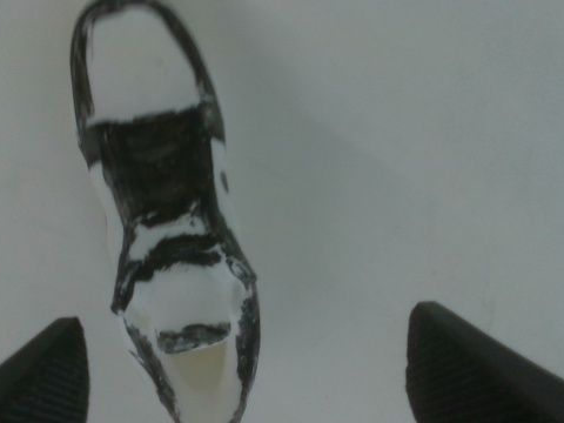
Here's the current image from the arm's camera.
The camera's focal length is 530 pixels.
Relative to the gripper, the shoe located at (185, 307) is on the left.
The depth of the shoe located at (185, 307) is 15.9 centimetres.
